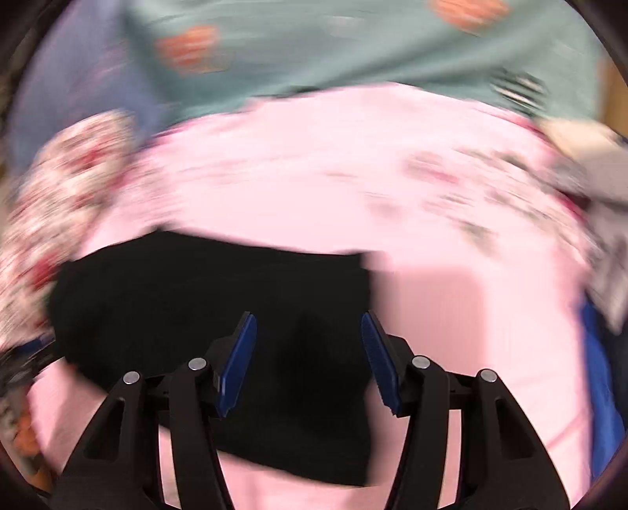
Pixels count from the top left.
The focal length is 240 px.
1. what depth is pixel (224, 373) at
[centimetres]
~7 centimetres
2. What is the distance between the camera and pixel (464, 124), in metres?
~0.30 metres
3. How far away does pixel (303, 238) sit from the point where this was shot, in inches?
~10 inches
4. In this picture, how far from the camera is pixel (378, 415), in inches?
~6 inches
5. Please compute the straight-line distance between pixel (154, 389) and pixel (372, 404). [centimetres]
~15 centimetres
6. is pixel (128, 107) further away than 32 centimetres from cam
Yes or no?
yes
